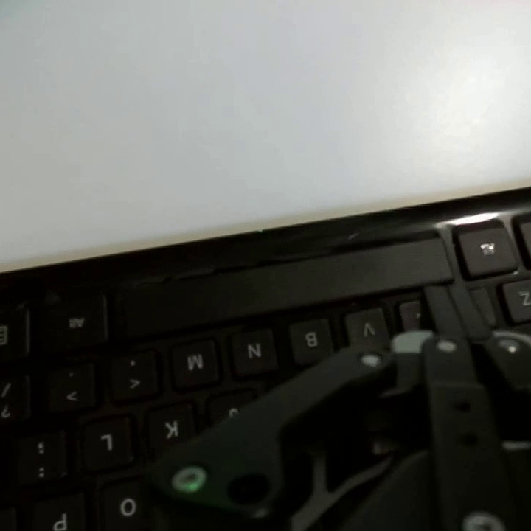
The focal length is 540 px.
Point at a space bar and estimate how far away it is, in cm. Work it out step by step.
Pixel: (187, 303)
Endpoints: (124, 314), (447, 260)
Span in the image = sqrt((447 - 124)^2 + (314 - 260)^2) = 327 px
True span: about 11.1 cm
Depth = focal length * true span / span in the image = 540 * 11.1 / 327 = 18.3 cm
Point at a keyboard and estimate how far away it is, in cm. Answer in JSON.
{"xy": [56, 367], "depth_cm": 16.9}
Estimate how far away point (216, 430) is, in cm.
9.7
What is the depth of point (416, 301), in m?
0.186
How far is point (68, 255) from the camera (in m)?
0.198
